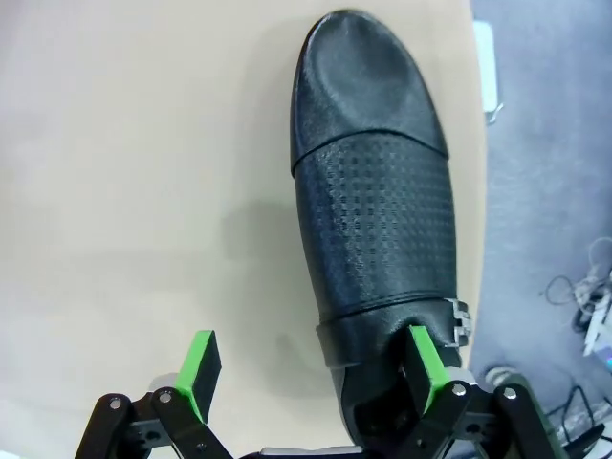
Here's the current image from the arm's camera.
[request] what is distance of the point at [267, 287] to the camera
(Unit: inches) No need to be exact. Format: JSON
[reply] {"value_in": 9}
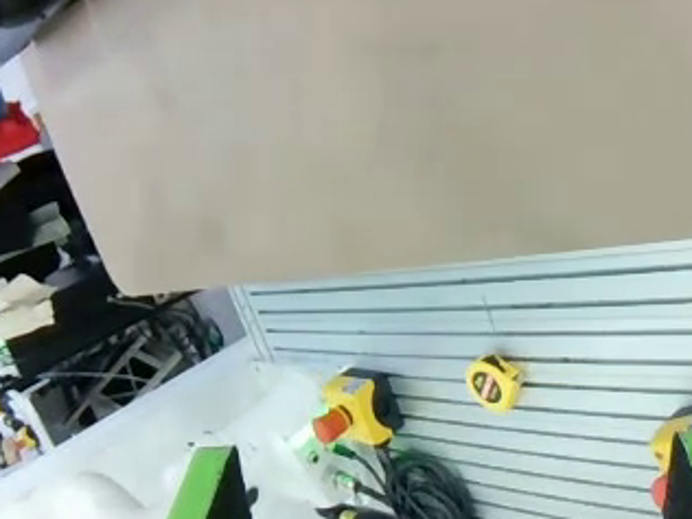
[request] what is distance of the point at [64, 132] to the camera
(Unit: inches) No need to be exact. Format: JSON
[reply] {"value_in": 43}
